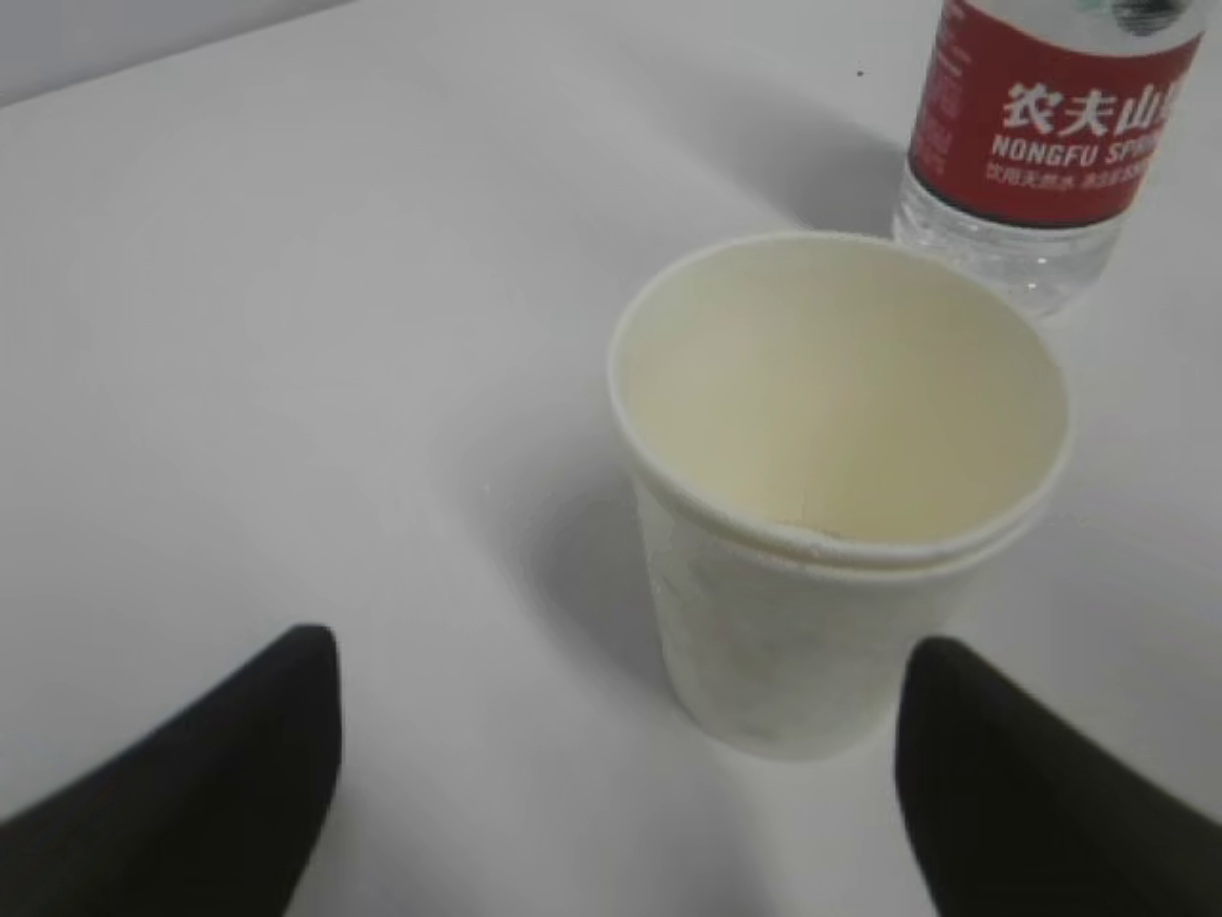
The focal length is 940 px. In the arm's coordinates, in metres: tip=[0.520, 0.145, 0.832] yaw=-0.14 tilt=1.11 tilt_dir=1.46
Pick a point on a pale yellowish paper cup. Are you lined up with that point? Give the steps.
Pale yellowish paper cup: pixel (842, 415)
Where the gripper would land if lowered vertically: (645, 866)
Offset right in the picture ~ 0.042 m
Offset up in the picture ~ 0.074 m
Picture right, in the arm's axes = (cos(yaw), sin(yaw)) = (cos(-0.14), sin(-0.14)) = (0.990, -0.140)
Picture up, in the arm's axes = (-sin(yaw), cos(yaw)) = (0.140, 0.990)
Move = offset right * picture right + offset up * picture up = 0.042 * (0.990, -0.140) + 0.074 * (0.140, 0.990) = (0.052, 0.067) m
Target = tip + move = (0.520, 0.145) + (0.052, 0.067) = (0.572, 0.212) m
Length of the move = sqrt(0.052**2 + 0.067**2) = 0.085 m
Lined up (within 0.02 m)? 0.085 >= 0.02, so no
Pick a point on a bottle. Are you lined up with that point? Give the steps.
Bottle: pixel (1051, 94)
Where the gripper would land if lowered vertically: (645, 866)
Offset right in the picture ~ 0.102 m
Offset up in the picture ~ 0.158 m
Picture right, in the arm's axes = (cos(yaw), sin(yaw)) = (cos(-0.14), sin(-0.14)) = (0.990, -0.140)
Picture up, in the arm's axes = (-sin(yaw), cos(yaw)) = (0.140, 0.990)
Move = offset right * picture right + offset up * picture up = 0.102 * (0.990, -0.140) + 0.158 * (0.140, 0.990) = (0.123, 0.142) m
Target = tip + move = (0.520, 0.145) + (0.123, 0.142) = (0.643, 0.287) m
Length of the move = sqrt(0.123**2 + 0.142**2) = 0.188 m
Lined up (within 0.02 m)? 0.188 >= 0.02, so no
